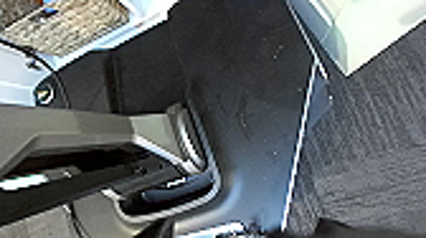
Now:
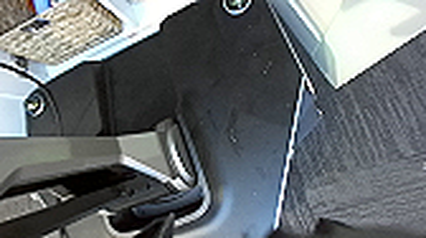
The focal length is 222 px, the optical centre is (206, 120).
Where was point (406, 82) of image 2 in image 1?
[419, 69]
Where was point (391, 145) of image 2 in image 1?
[402, 133]
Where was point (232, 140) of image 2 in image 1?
[242, 125]
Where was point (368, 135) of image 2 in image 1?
[379, 123]
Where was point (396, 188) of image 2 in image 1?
[406, 177]
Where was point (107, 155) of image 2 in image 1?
[120, 134]
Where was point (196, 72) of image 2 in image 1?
[205, 57]
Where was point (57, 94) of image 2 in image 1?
[66, 82]
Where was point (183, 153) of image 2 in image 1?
[194, 137]
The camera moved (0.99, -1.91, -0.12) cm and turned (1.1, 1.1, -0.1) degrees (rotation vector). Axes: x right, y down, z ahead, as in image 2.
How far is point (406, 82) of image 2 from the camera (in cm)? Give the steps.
Same point in image 1: (419, 69)
Lens distortion: small
Without the rotation = (419, 69) rotated by (-1.1, -1.1, 0.1) degrees = (410, 75)
Shift in y = 75 - 82 = -7 px, too small to triangulate
Depth ≈ 58.9 cm
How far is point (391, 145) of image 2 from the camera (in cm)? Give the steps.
Same point in image 1: (402, 133)
Lens distortion: small
Without the rotation = (402, 133) rotated by (-1.1, -1.1, 0.1) degrees = (395, 137)
Shift in y = 137 - 145 = -8 px, too small to triangulate
Depth ≈ 59.0 cm
